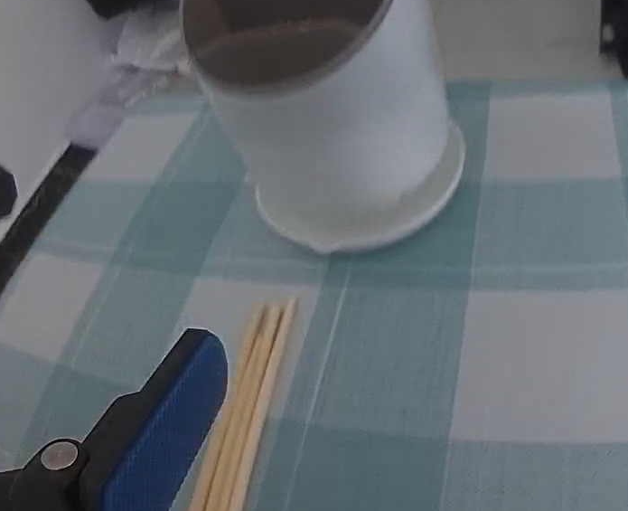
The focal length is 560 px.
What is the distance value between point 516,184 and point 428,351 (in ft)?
0.336

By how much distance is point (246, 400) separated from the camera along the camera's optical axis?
0.788 feet

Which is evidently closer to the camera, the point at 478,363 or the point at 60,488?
the point at 60,488

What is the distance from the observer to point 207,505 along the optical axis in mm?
212

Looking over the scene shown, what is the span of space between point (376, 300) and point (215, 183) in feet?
0.475

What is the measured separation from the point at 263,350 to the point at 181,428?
0.157 metres

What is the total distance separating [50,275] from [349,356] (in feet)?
0.701

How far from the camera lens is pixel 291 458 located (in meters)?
0.217

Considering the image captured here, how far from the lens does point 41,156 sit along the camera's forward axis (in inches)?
43.44

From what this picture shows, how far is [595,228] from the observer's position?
0.237 meters

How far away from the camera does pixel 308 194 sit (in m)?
0.248

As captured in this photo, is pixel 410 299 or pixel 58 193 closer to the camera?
pixel 410 299

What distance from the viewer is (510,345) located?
21.7 cm

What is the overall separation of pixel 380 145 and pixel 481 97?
0.432ft

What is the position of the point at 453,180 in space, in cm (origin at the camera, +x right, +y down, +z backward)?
(6.8, -3.6, -26.4)

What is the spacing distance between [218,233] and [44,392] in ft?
0.450

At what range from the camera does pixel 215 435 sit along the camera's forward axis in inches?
9.14

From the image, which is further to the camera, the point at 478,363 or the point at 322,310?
the point at 322,310

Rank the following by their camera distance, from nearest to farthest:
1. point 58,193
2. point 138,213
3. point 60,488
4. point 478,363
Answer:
1. point 60,488
2. point 478,363
3. point 138,213
4. point 58,193

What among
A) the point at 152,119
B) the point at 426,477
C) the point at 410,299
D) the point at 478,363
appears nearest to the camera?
the point at 426,477

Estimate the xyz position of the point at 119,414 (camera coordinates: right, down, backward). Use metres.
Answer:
(-0.034, 0.027, -0.088)

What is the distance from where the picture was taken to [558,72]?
37.21 inches

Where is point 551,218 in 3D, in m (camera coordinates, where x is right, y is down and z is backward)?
(0.113, -0.016, -0.249)
